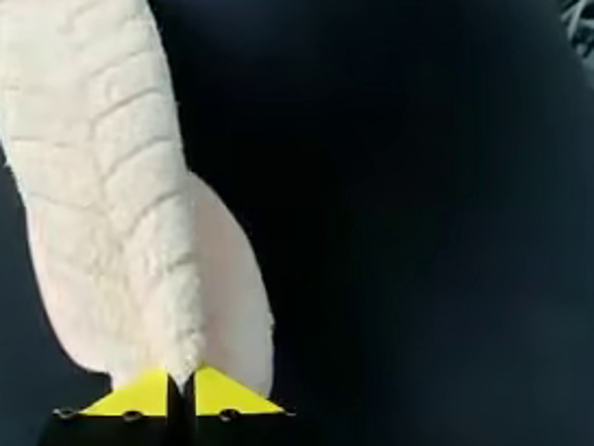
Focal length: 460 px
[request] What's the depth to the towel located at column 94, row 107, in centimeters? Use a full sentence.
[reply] The distance between the lens and the towel located at column 94, row 107 is 12.3 cm.
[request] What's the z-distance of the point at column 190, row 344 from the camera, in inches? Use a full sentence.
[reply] The distance from the camera to the point at column 190, row 344 is 4.6 in.
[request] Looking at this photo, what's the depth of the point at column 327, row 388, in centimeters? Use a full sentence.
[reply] The depth of the point at column 327, row 388 is 32.7 cm.
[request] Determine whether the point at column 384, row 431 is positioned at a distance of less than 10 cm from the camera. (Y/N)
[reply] N
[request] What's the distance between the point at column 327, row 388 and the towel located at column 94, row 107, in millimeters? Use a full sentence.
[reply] Taking depth into account, the point at column 327, row 388 and the towel located at column 94, row 107 are 270 mm apart.
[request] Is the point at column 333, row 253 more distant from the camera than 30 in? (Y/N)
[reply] N
